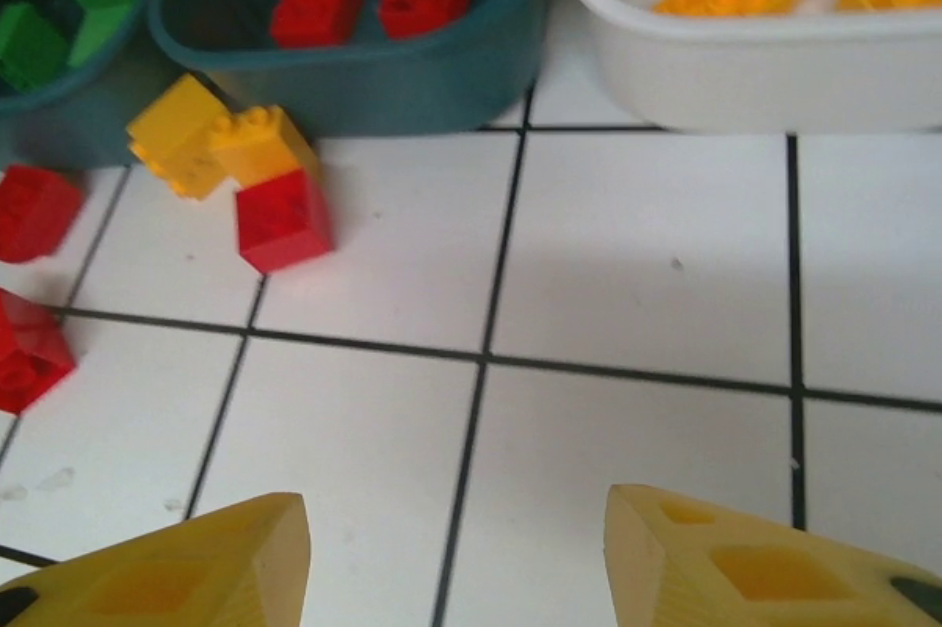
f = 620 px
Prompt: Can you tell me how I should move the hand, sideways, vertically and forward or back, to get to the yellow brick at [257, 146]?
Response: 7.5 cm to the left, 1.6 cm up, 17.7 cm forward

Prompt: How far does the hand have to reach forward to get level with the red lego at [3, 347]?
Response: 13.9 cm

Prompt: The red lego at [3, 347], left or right of the fingertips, and how much?
Response: 17.5 cm to the left

